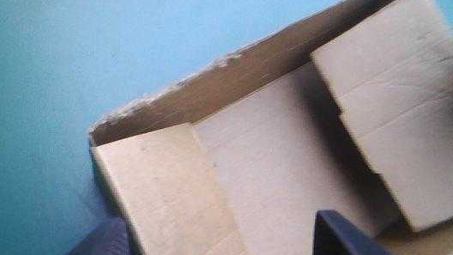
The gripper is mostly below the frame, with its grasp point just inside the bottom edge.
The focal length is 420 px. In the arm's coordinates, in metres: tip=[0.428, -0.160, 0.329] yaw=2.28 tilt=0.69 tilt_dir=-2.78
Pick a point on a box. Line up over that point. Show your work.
Box: pixel (220, 165)
Spot straight below the gripper: (140, 254)
Gap right in the picture ≈ 0.068 m
Gap up in the picture ≈ 0.073 m
Picture right, in the arm's axes = (cos(yaw), sin(yaw)) = (cos(2.28), sin(2.28)) = (-0.651, 0.759)
Picture up, in the arm's axes = (-sin(yaw), cos(yaw)) = (-0.759, -0.651)
Move = gap right × picture right + gap up × picture up = 0.068 × (-0.651, 0.759) + 0.073 × (-0.759, -0.651) = (-0.100, 0.004) m
New position = tip + move = (0.428, -0.160) + (-0.100, 0.004) = (0.328, -0.156) m
Distance to move = √((-0.100)² + 0.004²) = 0.100 m
Lined up before moving (within 0.02 m)? 0.100 ≥ 0.02, so no
